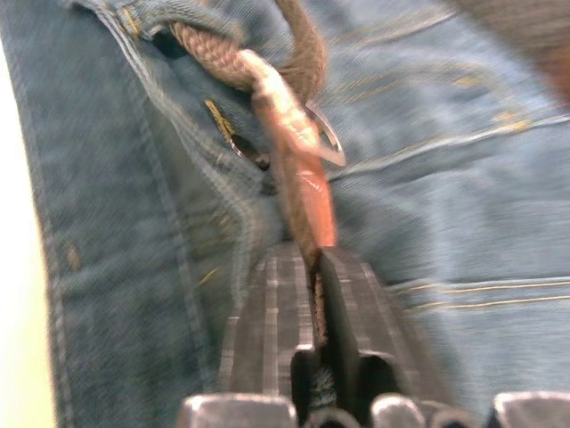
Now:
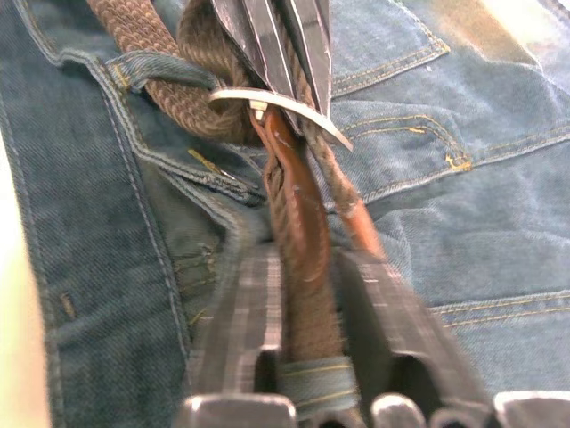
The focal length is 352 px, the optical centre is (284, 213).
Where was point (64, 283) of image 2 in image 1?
[69, 231]
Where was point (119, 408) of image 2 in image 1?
[122, 364]
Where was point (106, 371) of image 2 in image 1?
[109, 325]
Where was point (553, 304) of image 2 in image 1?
out of view
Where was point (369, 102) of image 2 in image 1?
[411, 49]
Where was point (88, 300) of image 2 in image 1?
[93, 251]
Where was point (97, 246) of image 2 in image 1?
[105, 195]
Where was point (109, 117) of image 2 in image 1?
[121, 57]
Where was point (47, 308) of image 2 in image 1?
[51, 257]
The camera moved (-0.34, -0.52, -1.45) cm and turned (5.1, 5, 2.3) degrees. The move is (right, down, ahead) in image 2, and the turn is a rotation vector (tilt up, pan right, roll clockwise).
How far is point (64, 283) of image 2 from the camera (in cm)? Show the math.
In image 1: (69, 231)
Lens distortion: small
With the camera's turn undone = (69, 231) rotated by (-5.1, -5, -2.3) degrees = (23, 275)
Disparity in x = 23 - 64 = -41 px
Pixels from centre = 23 - 284 = -261 px
Depth = (focal length * move right - pixels from centre * move ahead) / disparity = (352 * (-0.34) - (-261) * (-1.45)) / (-41) = (-119.68 - 378.45) / (-41) = -498.13 / (-41) = 12.1 cm
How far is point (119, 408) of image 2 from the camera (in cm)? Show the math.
In image 1: (122, 364)
Lens distortion: small
With the camera's turn undone = (122, 364) rotated by (-5.1, -5, -2.3) degrees = (82, 419)
Disparity in x = 82 - 119 = -37 px
Pixels from centre = 82 - 284 = -202 px
Depth = (focal length * move right - pixels from centre * move ahead) / disparity = (352 * (-0.34) - (-202) * (-1.45)) / (-37) = (-119.68 - 292.9) / (-37) = -412.58 / (-37) = 11.2 cm
